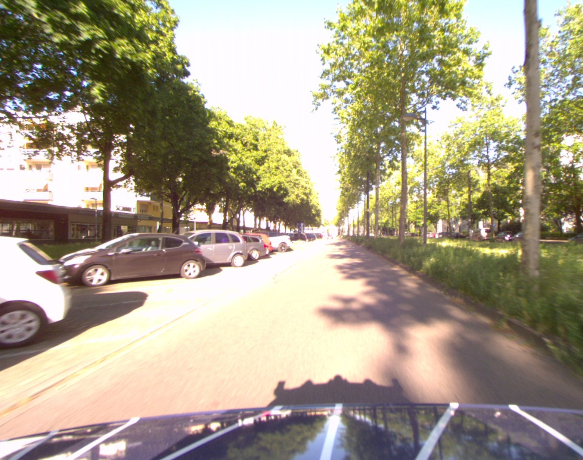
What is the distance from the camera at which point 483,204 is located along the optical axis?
50807mm

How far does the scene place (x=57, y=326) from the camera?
5.37 m

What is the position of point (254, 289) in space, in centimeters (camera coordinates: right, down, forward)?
(-103, 179, 1050)

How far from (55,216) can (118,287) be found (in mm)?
28951

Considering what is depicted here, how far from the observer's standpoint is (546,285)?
500 centimetres

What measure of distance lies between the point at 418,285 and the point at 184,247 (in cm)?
738

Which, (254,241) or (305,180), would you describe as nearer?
(254,241)

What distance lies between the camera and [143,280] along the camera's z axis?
10.7 meters

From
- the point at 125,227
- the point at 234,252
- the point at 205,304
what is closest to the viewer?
the point at 205,304

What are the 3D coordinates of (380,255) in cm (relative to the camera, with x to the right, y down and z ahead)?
(546, 155, 1974)

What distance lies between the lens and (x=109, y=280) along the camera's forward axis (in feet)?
33.4

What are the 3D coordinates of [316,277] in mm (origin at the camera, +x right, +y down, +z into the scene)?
(1024, 1754, 12387)

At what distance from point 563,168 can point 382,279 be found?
37480 millimetres

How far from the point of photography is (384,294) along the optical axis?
28.0 ft

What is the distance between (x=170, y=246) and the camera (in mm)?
12468

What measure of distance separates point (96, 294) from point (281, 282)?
5.10m

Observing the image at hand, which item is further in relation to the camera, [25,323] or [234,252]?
[234,252]

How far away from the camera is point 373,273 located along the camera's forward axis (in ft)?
41.9

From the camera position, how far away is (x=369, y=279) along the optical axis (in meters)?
11.2

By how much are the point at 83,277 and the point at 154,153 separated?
803cm

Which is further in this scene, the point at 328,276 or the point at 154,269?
the point at 328,276

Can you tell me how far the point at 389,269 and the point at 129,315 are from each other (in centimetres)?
974

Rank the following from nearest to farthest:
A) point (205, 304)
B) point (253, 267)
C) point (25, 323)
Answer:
point (25, 323), point (205, 304), point (253, 267)
